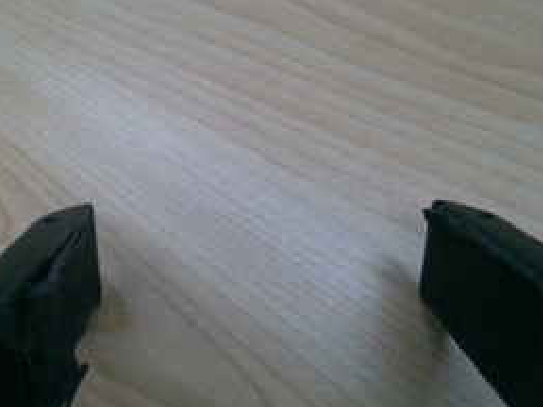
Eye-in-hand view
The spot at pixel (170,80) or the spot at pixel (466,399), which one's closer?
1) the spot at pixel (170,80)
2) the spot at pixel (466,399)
2) the spot at pixel (466,399)
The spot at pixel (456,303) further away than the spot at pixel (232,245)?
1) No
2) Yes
1) No
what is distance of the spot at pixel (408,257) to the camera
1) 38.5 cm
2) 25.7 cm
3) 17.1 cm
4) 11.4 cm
4) 11.4 cm
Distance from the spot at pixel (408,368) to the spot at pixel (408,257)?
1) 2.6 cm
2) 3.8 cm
1) 2.6 cm
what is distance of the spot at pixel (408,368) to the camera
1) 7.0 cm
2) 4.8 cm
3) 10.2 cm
3) 10.2 cm
